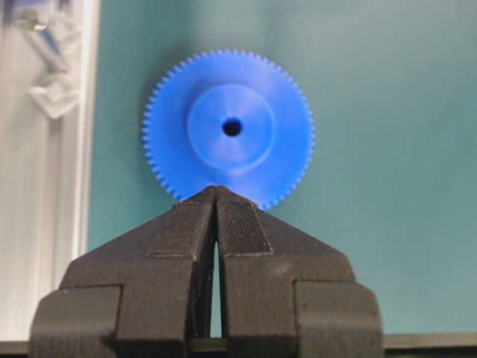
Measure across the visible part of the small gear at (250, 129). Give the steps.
True span ≈ 10.5 cm
Edge pixels: (144, 118), (314, 136)
Span in the image = √((314 - 144)² + (136 - 118)²) = 171 px
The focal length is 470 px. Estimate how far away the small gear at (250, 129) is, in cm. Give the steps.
Depth = focal length · true span / span in the image = 470 · 10.5 / 171 = 28.9 cm
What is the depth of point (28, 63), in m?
0.274
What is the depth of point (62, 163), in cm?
26.8
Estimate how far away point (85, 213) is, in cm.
27.7
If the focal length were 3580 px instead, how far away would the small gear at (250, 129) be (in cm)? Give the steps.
Depth = focal length · true span / span in the image = 3580 · 10.5 / 171 = 219.8 cm
